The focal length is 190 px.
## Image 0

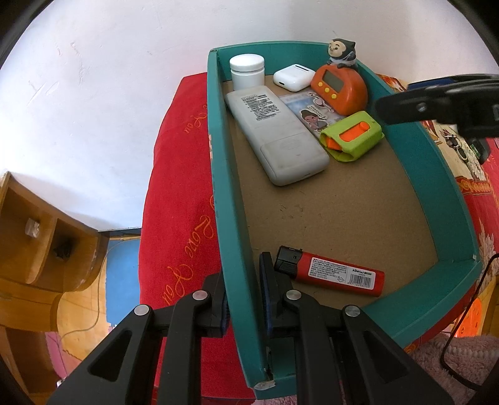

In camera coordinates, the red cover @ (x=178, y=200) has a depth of 158 mm.
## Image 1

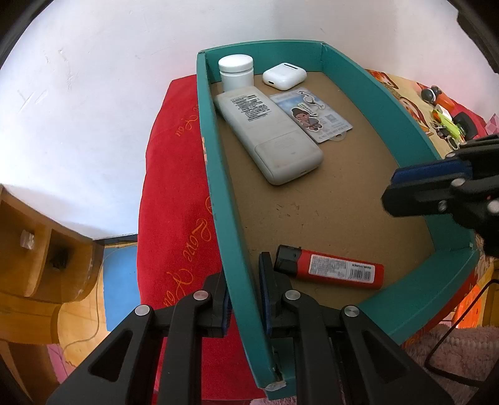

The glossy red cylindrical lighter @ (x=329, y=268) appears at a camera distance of 121 mm.
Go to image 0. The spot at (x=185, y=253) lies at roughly 139 mm from the camera.
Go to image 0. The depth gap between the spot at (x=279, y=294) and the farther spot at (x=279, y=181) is 59 mm.
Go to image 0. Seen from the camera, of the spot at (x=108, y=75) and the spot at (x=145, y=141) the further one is the spot at (x=145, y=141).
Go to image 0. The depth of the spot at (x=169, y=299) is 125 mm.
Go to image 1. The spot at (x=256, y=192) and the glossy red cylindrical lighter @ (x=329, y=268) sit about 83 mm from each other.
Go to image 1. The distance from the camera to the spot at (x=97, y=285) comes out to 840 mm.
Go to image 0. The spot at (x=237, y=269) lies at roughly 83 mm from the camera.
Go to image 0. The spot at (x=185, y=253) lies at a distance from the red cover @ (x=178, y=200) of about 48 mm.
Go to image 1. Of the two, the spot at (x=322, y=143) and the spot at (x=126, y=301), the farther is the spot at (x=126, y=301).
